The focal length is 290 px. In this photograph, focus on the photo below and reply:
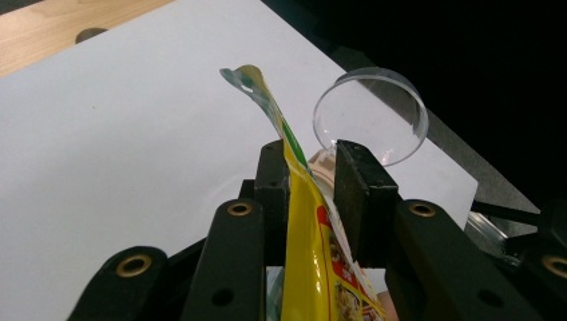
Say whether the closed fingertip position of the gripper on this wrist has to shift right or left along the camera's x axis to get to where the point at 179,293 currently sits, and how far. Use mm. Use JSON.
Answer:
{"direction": "left", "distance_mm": 32}

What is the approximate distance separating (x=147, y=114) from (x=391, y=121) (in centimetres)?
24.7

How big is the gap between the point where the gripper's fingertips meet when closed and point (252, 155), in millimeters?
226

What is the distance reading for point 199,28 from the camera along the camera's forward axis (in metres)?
0.39

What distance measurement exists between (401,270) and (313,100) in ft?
1.13

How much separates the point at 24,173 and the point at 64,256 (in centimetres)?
8.3

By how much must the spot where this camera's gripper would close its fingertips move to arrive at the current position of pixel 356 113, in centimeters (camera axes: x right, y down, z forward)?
(4.4, -3.7, 10.2)

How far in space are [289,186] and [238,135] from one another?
0.853 ft

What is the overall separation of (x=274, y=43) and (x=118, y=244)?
12.83 inches

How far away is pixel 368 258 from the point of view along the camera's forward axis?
0.08m

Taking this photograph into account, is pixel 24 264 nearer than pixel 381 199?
No

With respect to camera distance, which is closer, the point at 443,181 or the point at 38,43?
the point at 38,43

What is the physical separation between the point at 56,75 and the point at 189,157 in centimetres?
15.8

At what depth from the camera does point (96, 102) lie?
0.980 feet

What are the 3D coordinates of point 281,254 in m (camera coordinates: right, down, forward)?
(-0.001, 0.026, 0.081)

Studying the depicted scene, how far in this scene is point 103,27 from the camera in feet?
1.20

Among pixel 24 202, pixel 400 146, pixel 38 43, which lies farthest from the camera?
pixel 38 43

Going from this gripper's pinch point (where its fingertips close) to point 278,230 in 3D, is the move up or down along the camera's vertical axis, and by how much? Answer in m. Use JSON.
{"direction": "down", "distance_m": 0.017}

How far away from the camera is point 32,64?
0.29 meters

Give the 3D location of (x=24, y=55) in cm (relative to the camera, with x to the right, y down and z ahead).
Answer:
(-28.4, -11.5, 31.6)

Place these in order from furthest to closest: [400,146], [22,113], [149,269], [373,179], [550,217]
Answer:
[550,217] > [22,113] > [400,146] > [373,179] > [149,269]

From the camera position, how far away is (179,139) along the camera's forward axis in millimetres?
312

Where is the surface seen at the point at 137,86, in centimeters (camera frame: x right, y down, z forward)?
(-16.3, -8.3, 32.2)

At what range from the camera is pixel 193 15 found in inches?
15.51

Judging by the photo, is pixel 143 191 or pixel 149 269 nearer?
pixel 149 269

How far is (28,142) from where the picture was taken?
262mm

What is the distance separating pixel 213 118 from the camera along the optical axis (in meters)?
0.34
